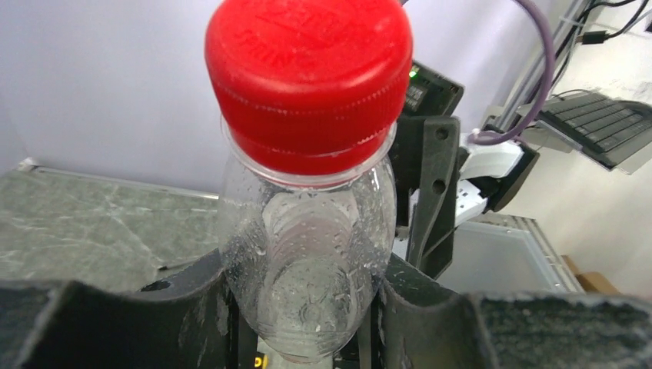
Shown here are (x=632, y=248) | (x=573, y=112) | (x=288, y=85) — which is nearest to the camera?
(x=288, y=85)

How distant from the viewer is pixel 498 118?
26.88 inches

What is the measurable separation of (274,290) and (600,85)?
1037 mm

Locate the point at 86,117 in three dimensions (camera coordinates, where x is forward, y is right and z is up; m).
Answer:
(0.690, -0.501, 0.146)

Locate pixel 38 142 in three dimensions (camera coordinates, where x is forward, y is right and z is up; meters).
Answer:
(0.731, -0.638, 0.098)

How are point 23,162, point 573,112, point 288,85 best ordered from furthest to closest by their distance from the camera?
point 23,162, point 573,112, point 288,85

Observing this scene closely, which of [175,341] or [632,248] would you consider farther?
[632,248]

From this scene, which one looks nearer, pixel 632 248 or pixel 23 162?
pixel 23 162

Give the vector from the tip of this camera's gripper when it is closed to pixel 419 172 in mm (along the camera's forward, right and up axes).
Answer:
(83, 72, 27)

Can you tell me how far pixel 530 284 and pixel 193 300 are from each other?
2.828 ft

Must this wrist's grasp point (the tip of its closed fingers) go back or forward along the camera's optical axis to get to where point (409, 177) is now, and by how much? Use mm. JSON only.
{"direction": "forward", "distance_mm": 88}

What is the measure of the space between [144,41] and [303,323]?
66.5 centimetres

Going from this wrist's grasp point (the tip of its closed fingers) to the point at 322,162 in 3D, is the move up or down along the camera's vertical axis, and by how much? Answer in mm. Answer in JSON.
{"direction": "up", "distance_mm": 22}

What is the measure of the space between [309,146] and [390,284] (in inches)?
1.66

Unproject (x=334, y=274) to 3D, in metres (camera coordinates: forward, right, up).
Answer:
(0.085, 0.002, -0.023)

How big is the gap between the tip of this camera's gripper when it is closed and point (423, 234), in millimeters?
81

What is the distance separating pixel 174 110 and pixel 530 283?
86.2 cm

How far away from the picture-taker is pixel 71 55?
0.610 metres

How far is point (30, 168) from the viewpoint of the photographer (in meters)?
0.724

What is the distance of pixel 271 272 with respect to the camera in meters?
0.085

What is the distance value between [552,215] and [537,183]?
20.2cm

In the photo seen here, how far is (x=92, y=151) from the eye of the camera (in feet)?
2.437

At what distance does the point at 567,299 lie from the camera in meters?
0.034

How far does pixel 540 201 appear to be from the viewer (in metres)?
0.973

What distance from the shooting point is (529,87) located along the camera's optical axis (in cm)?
61.9

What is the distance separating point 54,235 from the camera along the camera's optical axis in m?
0.602

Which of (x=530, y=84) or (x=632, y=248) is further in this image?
(x=632, y=248)
